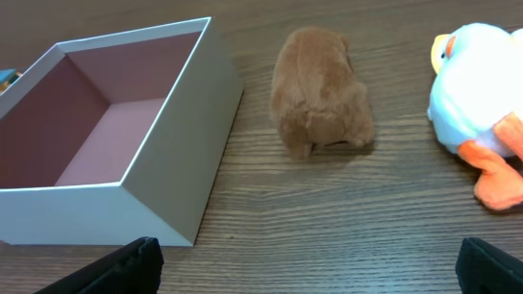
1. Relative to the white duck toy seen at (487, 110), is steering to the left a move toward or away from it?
away from
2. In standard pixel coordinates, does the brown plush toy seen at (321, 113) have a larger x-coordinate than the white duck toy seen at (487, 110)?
no
